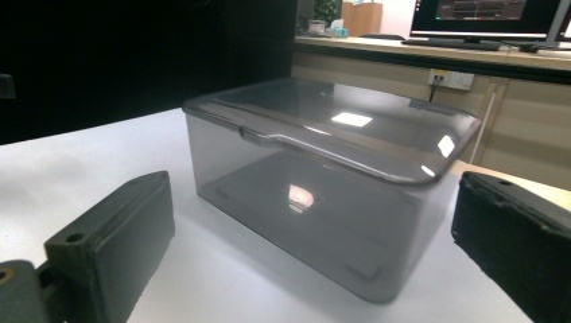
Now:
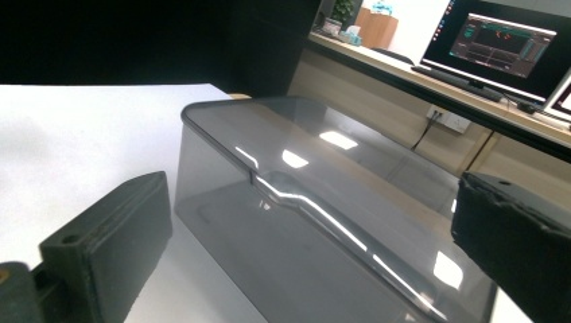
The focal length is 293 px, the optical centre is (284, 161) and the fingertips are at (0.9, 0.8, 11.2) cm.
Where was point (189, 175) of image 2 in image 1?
[203, 163]
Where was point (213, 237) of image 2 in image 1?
[234, 204]
